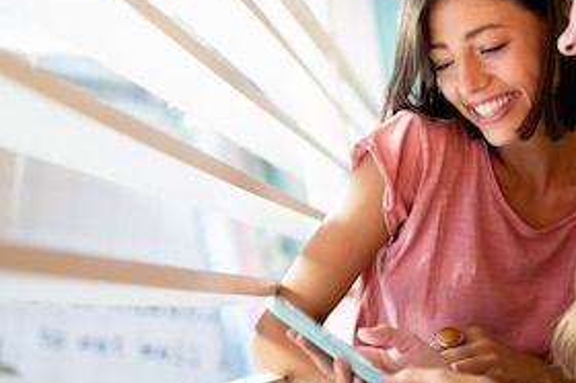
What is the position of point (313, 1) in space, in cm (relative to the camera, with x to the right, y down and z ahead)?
(4, -30, 172)

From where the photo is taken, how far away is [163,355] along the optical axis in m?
3.39

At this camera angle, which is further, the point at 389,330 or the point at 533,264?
the point at 533,264

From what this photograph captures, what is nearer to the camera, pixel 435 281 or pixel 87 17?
pixel 87 17

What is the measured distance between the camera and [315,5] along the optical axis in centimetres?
173

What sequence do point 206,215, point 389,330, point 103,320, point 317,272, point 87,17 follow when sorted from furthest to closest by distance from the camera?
point 103,320
point 206,215
point 317,272
point 389,330
point 87,17

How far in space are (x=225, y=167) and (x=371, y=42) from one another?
239 cm

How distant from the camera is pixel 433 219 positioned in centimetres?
136

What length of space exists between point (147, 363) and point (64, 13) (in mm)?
2668

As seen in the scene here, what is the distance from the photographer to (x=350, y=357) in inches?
34.4

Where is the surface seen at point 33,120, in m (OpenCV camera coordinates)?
(-0.17, -0.05, 0.72)

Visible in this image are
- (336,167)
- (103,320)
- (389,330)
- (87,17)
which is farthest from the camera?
(103,320)

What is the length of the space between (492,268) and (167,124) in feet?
6.84

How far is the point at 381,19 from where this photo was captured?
152 inches

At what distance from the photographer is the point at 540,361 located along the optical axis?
1.20 m

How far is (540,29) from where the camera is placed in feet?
4.54

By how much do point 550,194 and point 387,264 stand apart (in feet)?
0.80

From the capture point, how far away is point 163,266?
876mm

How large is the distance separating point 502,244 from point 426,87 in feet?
0.77

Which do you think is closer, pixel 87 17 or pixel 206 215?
pixel 87 17

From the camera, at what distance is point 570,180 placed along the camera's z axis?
144 centimetres

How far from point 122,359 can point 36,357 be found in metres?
0.27

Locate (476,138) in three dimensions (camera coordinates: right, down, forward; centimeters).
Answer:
(26, -7, 144)
